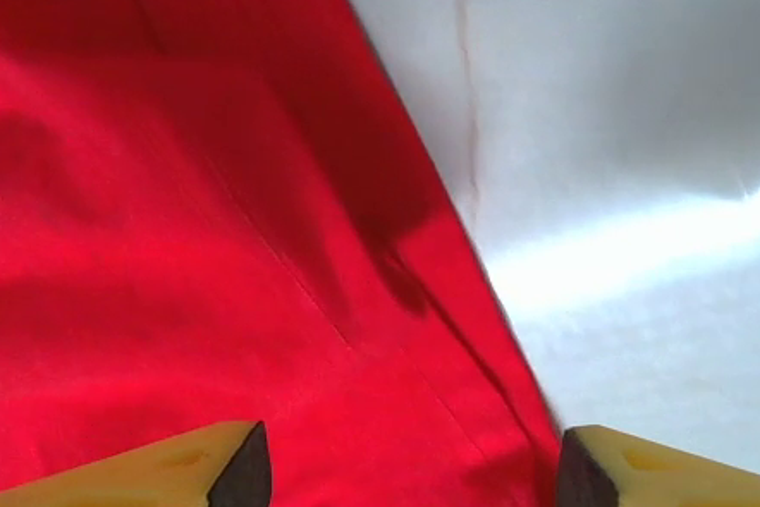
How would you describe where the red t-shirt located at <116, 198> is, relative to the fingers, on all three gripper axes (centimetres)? Left 6.6 centimeters, up 0.8 centimeters, forward 6.6 centimeters
